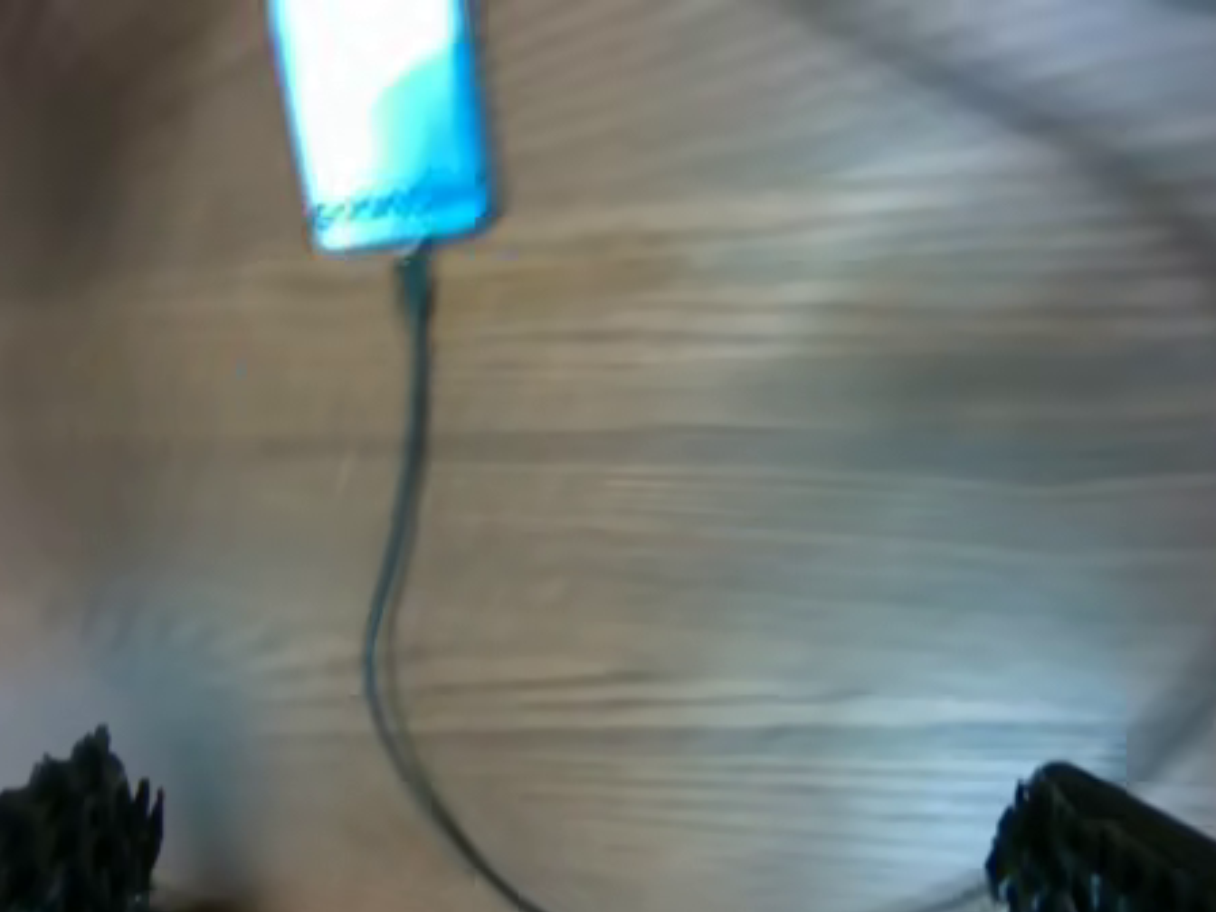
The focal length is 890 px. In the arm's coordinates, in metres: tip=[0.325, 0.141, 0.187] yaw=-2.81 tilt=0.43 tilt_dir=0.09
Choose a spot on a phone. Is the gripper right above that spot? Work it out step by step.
Phone: pixel (378, 66)
Spot straight below the gripper: (865, 409)
Error right in the picture ≈ -0.165 m
Error up in the picture ≈ 0.100 m
Picture right, in the arm's axes = (cos(yaw), sin(yaw)) = (cos(-2.81), sin(-2.81)) = (-0.946, -0.326)
Picture up, in the arm's axes = (-sin(yaw), cos(yaw)) = (0.326, -0.946)
Move = error right × picture right + error up × picture up = -0.165 × (-0.946, -0.326) + 0.100 × (0.326, -0.946) = (0.189, -0.041) m
New position = tip + move = (0.325, 0.141) + (0.189, -0.041) = (0.514, 0.100) m
Length of the move = √(0.189² + (-0.041)²) = 0.193 m
Lined up (within 0.02 m)? 0.193 ≥ 0.02, so no
